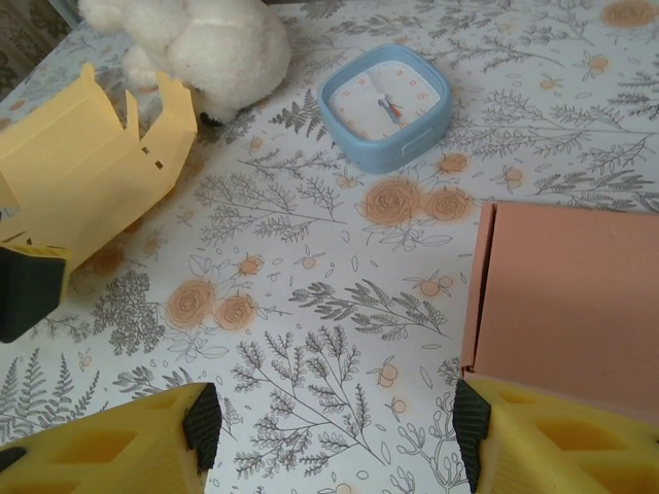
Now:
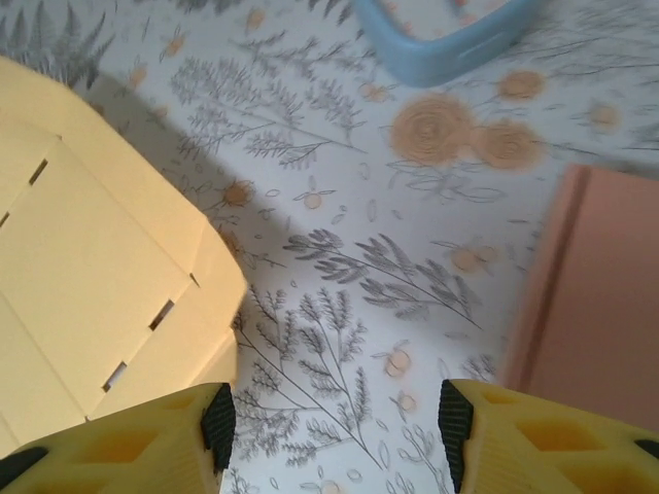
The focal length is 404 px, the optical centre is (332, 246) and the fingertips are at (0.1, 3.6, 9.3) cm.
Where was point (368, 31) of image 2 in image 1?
[337, 141]
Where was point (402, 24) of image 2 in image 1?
[360, 133]
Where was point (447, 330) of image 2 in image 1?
[423, 344]
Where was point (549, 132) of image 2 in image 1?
[477, 191]
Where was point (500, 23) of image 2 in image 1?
[426, 123]
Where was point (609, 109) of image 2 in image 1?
[516, 171]
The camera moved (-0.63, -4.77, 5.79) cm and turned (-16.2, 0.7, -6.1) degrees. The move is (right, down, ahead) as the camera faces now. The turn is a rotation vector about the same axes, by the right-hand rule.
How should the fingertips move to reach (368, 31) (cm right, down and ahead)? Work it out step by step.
In image 1: (337, 141)
Lens distortion: small
With the camera's turn undone = (337, 141) rotated by (16.2, -0.7, 6.1) degrees = (352, 7)
Parallax in y = 7 − 31 = -24 px
Pixels from centre = 7 − 246 = -239 px
Depth = (focal length × move down − pixels from centre × move ahead) / parallax = (404 × (-4.77) − (-239) × 5.79) / (-24) = (-1927.08 − (-1383.81)) / (-24) = -543.27 / (-24) = 22.6 cm
Right of the camera = (x − centre x) × depth / focal length = (368 − 332) × 22.6 / 404 = 2.0 cm
Down from the camera = (y − centre y) × depth / focal length = (31 − 246) × 22.6 / 404 = -12.0 cm
From the fingertips = (right, down, depth) − fingertips = (2.0, -12.0, 22.6) − (0.1, 3.6, 9.3) = (1.9, -15.6, 13.3) cm
Between the fingers? no
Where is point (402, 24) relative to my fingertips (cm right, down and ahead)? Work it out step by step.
In image 1: (360, 133)
Lens distortion: small, but the shift is too small to rely on once the turn is undone
Estimated depth ≈ 21.1 cm
Right of the camera ≈ 3.7 cm
Down from the camera ≈ -11.8 cm
From the fingertips = (right, down, depth) − fingertips = (3.7, -11.8, 21.1) − (0.1, 3.6, 9.3) = (3.6, -15.4, 11.8) cm
Between the fingers? no
